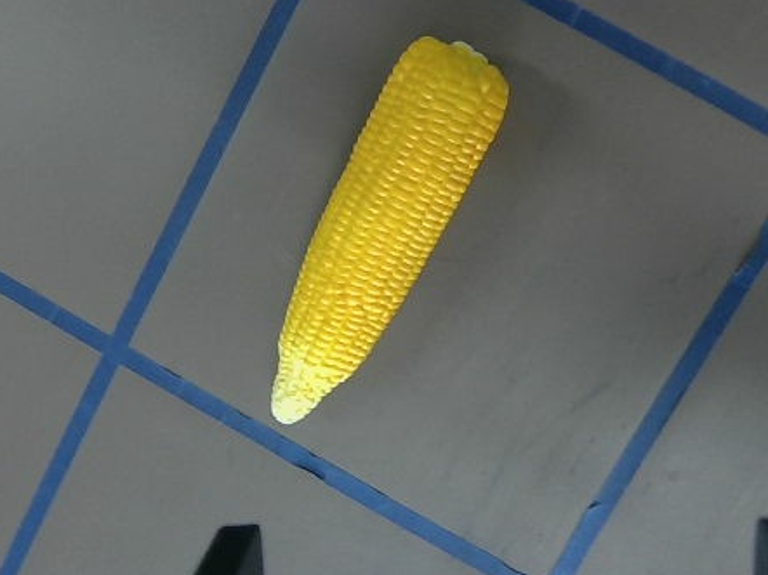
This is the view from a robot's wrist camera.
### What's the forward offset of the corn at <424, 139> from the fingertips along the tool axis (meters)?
approximately 0.166 m

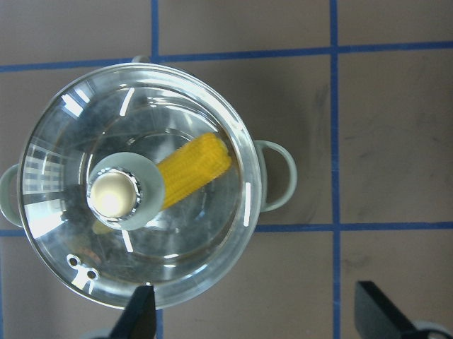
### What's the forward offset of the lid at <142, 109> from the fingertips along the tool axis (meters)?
approximately 0.238 m

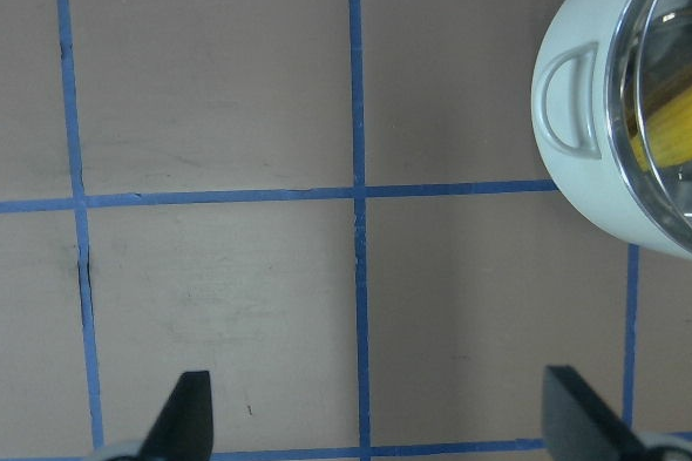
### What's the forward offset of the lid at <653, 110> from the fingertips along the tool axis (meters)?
approximately 0.252 m

